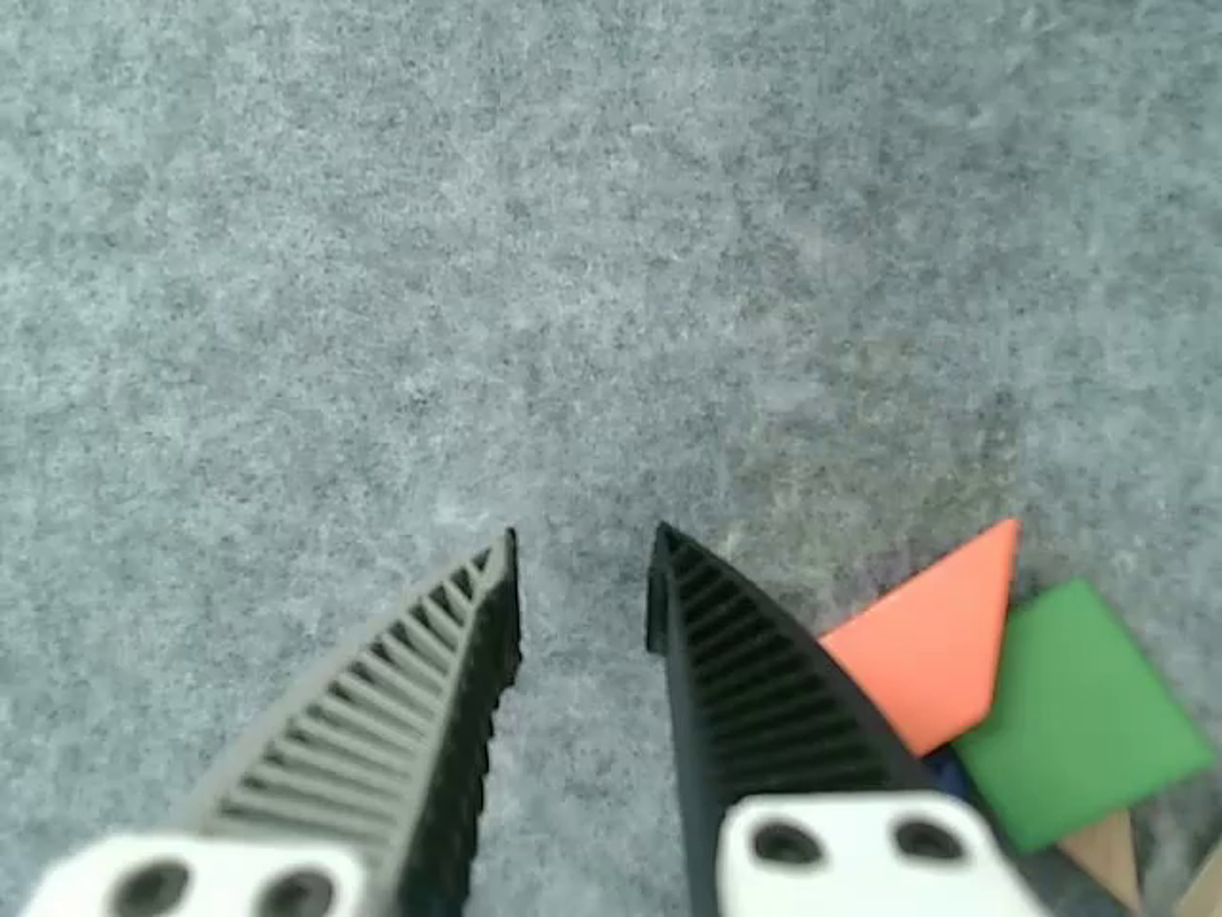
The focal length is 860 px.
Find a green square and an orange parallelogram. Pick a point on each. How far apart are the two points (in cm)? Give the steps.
Green square: pixel (1083, 734), depth ≈ 14.5 cm
Orange parallelogram: pixel (923, 648), depth ≈ 14.9 cm
Gap in the image plane ≈ 2.9 cm
Depth gap = 14.9 - 14.5 = 0.4 cm
Straight-line distance = √(gap in the image plane² + depth gap²) = √(2.9² + 0.4²) = 2.9 cm
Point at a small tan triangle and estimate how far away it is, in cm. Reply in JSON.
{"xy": [1100, 849], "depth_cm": 15.2}
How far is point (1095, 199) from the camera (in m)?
0.174
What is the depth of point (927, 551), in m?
0.166
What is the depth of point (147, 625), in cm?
16.4
